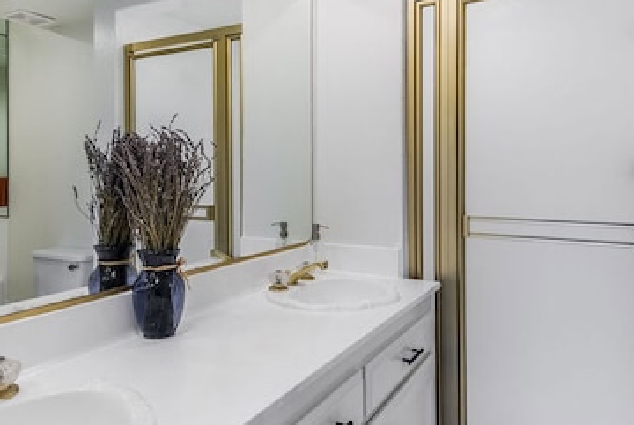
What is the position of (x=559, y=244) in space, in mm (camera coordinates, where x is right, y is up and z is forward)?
(870, -107, 1936)

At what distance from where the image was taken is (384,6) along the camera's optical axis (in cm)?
204

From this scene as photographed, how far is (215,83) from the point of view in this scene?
173cm

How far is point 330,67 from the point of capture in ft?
7.09

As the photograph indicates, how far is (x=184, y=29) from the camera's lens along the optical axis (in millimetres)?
1594

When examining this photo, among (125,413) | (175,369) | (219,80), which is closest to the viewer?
(125,413)

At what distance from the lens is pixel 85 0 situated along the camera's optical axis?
3.95 ft

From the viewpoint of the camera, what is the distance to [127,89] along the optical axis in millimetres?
1321

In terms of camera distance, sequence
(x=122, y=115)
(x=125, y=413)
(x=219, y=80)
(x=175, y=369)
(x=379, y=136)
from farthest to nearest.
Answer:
(x=379, y=136), (x=219, y=80), (x=122, y=115), (x=175, y=369), (x=125, y=413)

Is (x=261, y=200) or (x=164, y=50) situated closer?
(x=164, y=50)

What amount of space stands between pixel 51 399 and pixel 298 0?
178cm

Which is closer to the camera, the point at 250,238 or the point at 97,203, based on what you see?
the point at 97,203

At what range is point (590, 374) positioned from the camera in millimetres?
1921

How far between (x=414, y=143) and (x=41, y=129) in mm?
1418

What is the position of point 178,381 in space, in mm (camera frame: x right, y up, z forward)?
(-284, -340, 1026)

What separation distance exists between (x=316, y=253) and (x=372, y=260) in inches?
10.0

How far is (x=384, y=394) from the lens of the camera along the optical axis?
152cm

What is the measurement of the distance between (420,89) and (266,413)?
4.94 feet

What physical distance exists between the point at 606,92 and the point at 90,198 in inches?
67.8

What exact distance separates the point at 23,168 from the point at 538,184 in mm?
1715

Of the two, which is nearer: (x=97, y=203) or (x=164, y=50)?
(x=97, y=203)

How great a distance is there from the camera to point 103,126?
124cm

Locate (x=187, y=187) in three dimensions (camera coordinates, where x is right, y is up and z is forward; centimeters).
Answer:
(-35, 7, 131)
